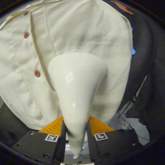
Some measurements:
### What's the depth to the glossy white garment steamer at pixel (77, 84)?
107 mm.

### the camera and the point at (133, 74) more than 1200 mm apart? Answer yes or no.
No.

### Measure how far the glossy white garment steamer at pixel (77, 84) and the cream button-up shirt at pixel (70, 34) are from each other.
109 mm.

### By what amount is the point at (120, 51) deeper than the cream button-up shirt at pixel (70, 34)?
31 mm.

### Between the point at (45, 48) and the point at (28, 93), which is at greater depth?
The point at (28, 93).

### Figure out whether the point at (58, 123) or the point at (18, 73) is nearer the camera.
The point at (58, 123).

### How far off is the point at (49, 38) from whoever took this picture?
110 mm.

